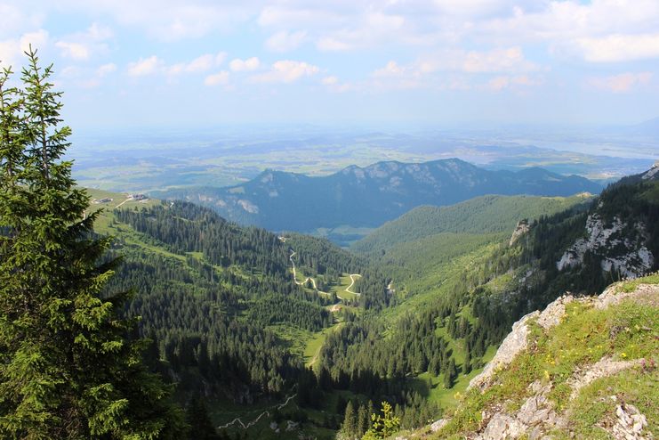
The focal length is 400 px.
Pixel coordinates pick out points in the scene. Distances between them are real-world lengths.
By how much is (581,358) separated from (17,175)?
33920 millimetres

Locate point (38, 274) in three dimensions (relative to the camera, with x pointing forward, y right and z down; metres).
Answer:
(19.30, -13.93, 2.62)

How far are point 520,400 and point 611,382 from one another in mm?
5904

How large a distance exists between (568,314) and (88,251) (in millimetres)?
32530

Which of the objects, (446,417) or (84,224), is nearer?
(84,224)

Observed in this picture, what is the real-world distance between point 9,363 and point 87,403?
13.7ft

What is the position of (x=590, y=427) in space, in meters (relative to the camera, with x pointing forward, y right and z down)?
(20.67, 13.37, 10.66)

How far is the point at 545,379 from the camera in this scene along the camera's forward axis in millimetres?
26141

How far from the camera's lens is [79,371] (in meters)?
20.1

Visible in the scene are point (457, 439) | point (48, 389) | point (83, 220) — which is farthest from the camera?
point (457, 439)

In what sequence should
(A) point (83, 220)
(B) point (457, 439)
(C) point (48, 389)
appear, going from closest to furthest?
(C) point (48, 389) → (A) point (83, 220) → (B) point (457, 439)

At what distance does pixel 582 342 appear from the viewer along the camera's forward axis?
2722cm

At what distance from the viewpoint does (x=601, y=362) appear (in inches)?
982

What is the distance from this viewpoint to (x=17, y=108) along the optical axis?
64.6ft

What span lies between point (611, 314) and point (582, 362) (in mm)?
4417

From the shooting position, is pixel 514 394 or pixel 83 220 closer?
pixel 83 220

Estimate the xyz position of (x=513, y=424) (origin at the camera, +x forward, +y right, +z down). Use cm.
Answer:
(2528, 1156, 1281)

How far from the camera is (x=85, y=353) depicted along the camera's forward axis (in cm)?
2050

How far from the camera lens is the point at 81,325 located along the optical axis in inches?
774

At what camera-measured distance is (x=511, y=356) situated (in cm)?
3183

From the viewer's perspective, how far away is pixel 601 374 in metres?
23.9

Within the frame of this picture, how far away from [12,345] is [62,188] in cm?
788

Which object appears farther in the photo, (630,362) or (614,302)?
(614,302)
